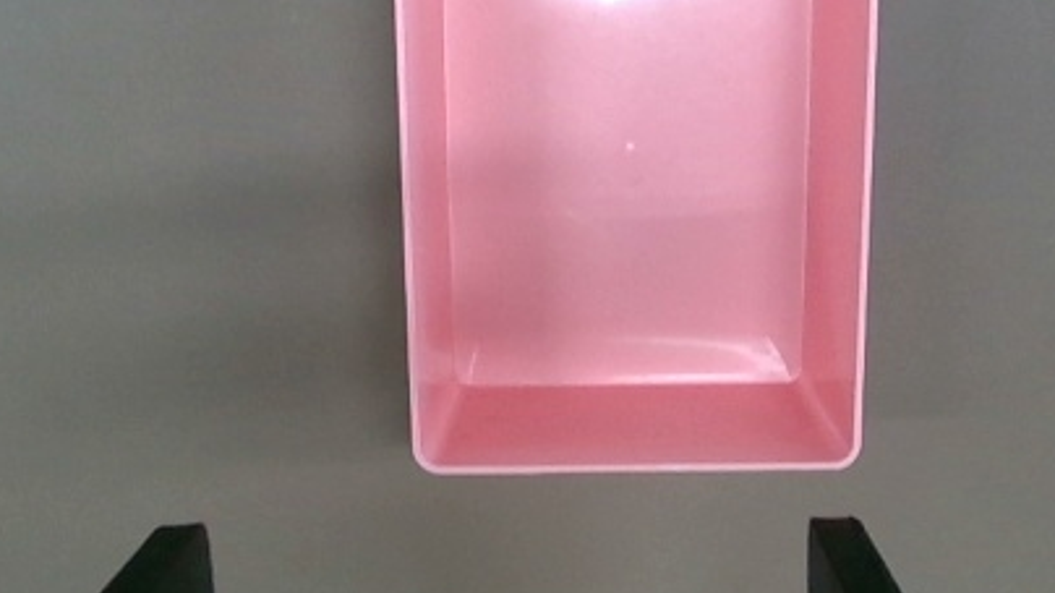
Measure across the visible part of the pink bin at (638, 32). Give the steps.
Actual size ≈ 24.4 cm
Edge pixels: (403, 166), (871, 160)
Size in the image = √((871 - 403)² + (166 - 160)²) = 468 px
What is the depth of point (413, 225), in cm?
53.6
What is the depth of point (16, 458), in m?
0.65
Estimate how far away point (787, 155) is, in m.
0.61
